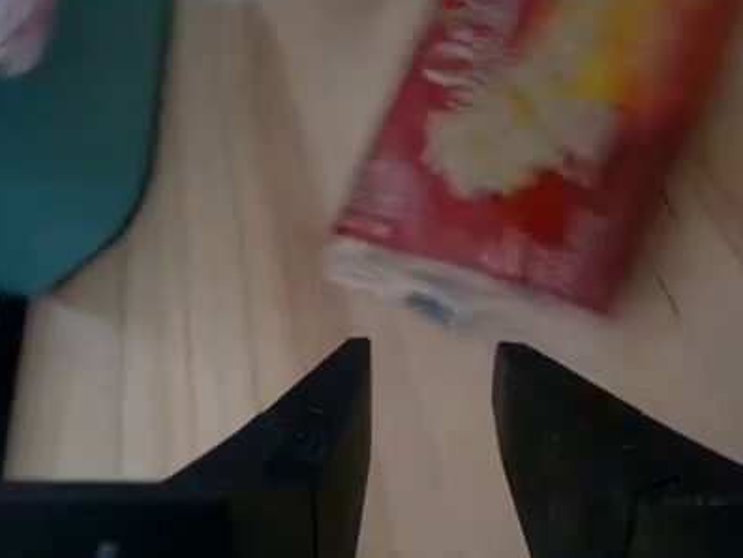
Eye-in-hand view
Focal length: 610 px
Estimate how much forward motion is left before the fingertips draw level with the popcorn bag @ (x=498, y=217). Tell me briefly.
Around 2 in to go.
